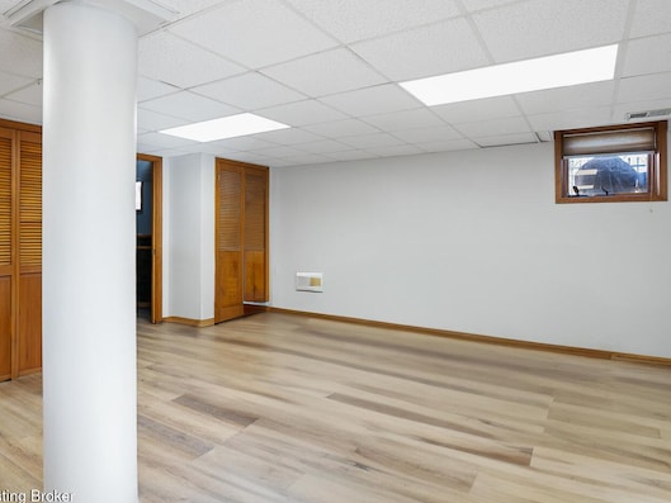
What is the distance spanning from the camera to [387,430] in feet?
9.51

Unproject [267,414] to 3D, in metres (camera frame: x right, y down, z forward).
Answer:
(-0.50, 1.20, 3.13)

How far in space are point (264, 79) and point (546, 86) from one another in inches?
79.5

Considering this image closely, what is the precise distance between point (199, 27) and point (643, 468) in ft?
11.3

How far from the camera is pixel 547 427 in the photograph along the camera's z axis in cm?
295

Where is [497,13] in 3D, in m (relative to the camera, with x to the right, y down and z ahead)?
(0.78, -1.14, 2.04)

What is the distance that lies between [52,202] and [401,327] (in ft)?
15.7

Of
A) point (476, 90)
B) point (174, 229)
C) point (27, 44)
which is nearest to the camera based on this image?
point (27, 44)

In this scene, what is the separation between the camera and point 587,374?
4.08 m

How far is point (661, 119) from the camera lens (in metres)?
3.93

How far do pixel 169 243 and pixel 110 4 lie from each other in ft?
15.5

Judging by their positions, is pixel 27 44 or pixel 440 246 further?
pixel 440 246

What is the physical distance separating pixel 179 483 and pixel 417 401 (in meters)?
1.88

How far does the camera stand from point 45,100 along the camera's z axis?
185 cm

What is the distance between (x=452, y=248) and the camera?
5.54 m

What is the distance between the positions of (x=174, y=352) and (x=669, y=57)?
16.1ft

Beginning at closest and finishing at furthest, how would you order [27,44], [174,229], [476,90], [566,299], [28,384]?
[27,44] → [476,90] → [28,384] → [566,299] → [174,229]

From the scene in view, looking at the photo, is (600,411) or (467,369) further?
(467,369)

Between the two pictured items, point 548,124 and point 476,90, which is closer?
point 476,90

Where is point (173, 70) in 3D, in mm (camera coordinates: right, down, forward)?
(-1047, -1170, 2746)

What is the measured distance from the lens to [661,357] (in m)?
4.37

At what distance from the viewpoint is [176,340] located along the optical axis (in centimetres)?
523

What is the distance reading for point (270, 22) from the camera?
2120mm
